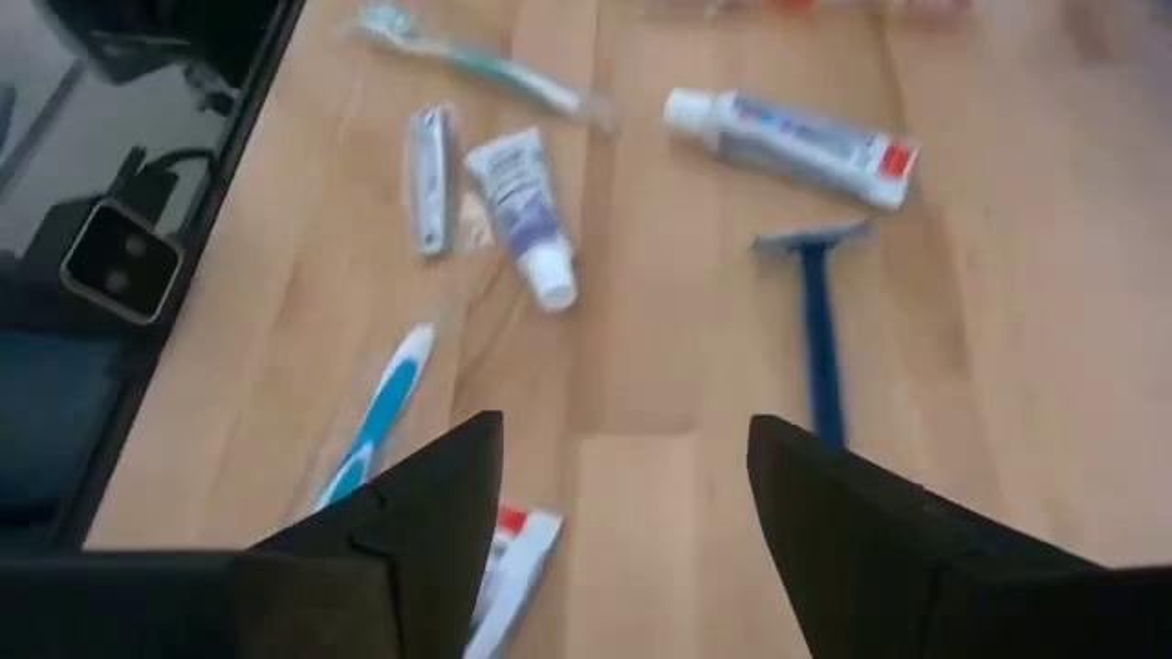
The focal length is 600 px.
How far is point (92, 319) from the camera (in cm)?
25.1
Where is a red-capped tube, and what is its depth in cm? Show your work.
Pixel: (788, 140)
Endpoints: (668, 101), (908, 179)
Apparent size = √((908 - 668)² + (179 - 101)²) = 252 px
Actual size ≈ 10.2 cm
Depth = focal length × actual size / apparent size = 600 × 10.2 / 252 = 24.3 cm
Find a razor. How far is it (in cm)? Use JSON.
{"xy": [819, 330], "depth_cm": 21.0}
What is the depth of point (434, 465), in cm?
8.1
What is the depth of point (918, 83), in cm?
25.7
